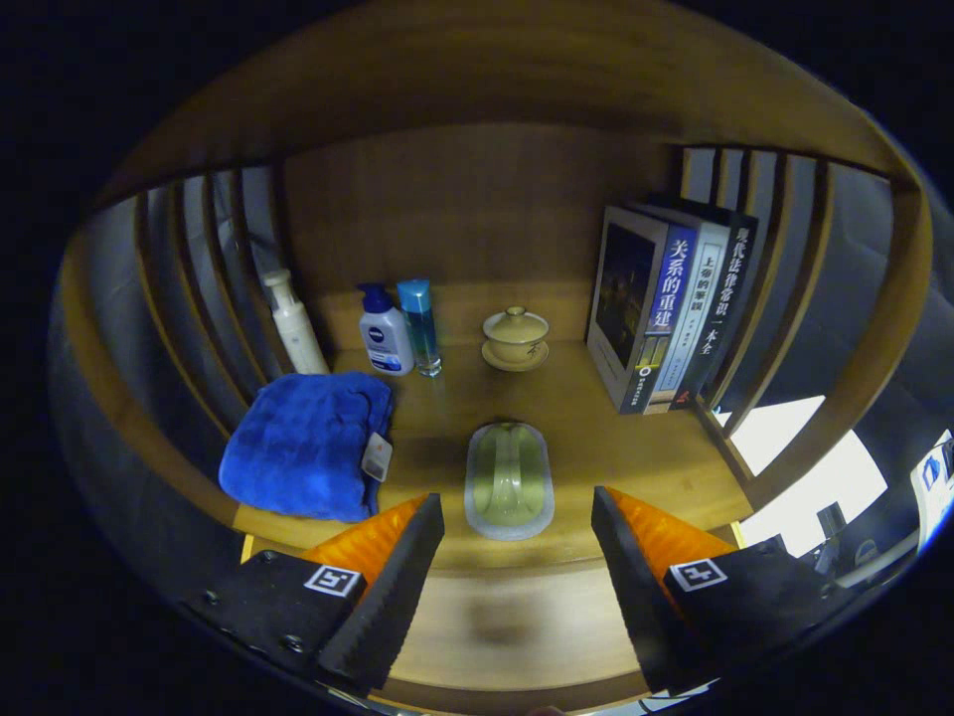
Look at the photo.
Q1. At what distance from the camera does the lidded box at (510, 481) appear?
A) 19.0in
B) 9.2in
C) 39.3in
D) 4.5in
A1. B

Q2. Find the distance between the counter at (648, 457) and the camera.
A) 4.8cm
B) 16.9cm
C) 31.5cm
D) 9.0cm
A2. C

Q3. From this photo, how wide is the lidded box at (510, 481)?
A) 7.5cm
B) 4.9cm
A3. A

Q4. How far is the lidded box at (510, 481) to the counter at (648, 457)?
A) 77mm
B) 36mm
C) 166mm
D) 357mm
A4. C

